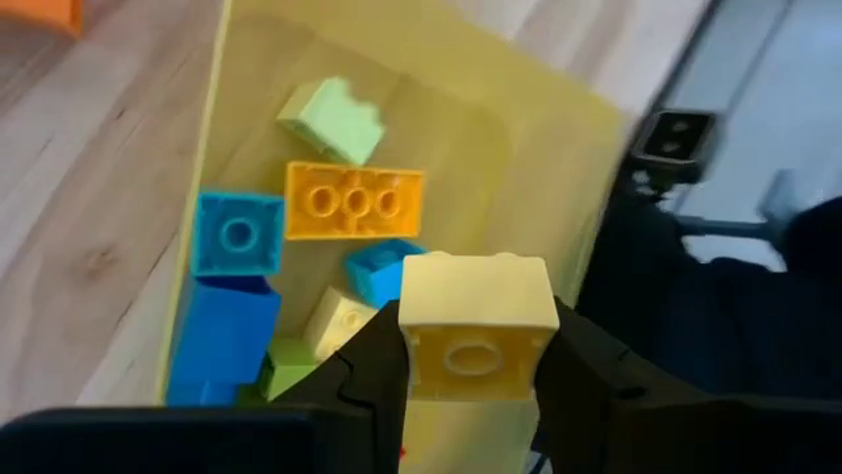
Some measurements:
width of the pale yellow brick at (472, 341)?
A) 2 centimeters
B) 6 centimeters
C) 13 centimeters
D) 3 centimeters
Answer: D
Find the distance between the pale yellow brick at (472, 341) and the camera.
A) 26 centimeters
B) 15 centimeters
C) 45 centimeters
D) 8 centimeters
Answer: D
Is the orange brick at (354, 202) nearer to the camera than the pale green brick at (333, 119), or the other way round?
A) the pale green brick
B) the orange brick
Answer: A
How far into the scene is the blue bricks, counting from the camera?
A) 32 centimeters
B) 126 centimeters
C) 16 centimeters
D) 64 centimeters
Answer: C
